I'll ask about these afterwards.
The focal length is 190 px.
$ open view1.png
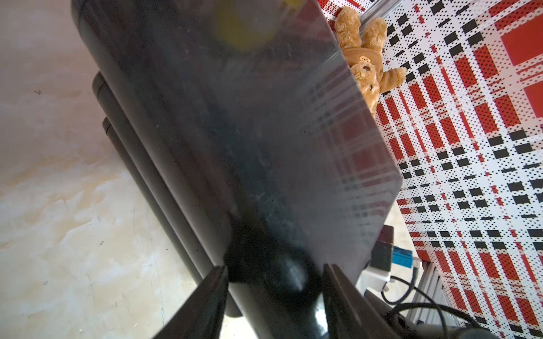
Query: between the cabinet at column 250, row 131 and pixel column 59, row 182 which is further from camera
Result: pixel column 59, row 182
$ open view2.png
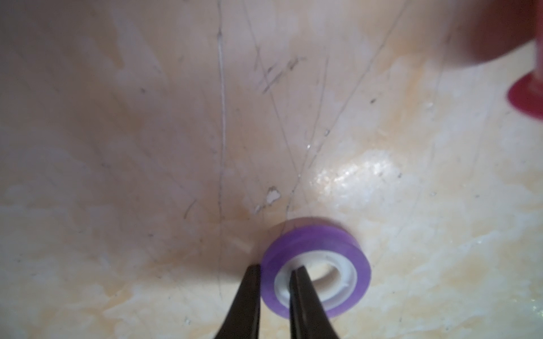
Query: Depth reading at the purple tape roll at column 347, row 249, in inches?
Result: 3 inches
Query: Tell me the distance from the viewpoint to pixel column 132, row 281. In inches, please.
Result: 4 inches
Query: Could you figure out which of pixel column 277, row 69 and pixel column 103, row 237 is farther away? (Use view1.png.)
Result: pixel column 103, row 237
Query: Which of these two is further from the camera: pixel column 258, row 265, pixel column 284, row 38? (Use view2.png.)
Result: pixel column 258, row 265
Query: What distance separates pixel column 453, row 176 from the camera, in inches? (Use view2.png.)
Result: 3 inches
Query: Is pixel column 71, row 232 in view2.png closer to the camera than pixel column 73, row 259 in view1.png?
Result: yes
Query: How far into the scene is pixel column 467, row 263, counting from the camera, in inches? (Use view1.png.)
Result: 22 inches
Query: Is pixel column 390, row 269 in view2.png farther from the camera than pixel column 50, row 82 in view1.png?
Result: no
